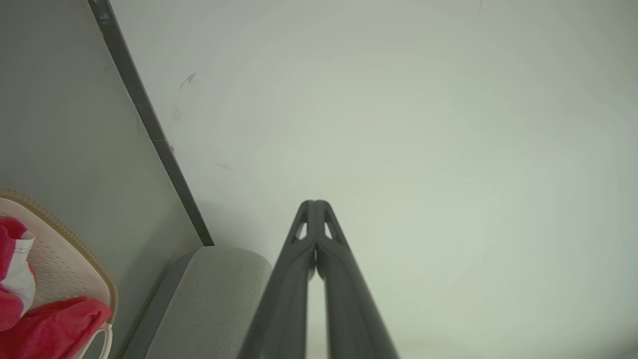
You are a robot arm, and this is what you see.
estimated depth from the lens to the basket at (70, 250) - 333 mm
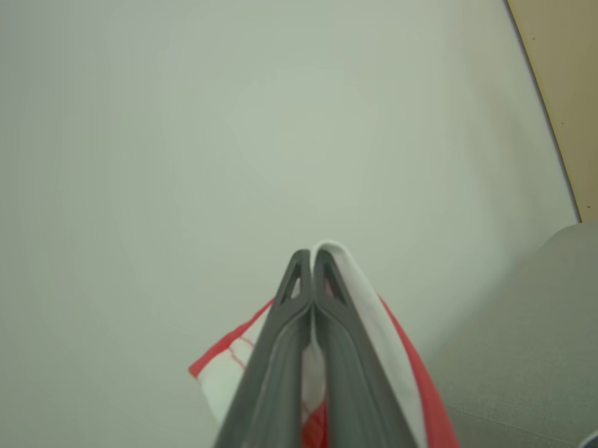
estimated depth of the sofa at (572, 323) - 581 mm
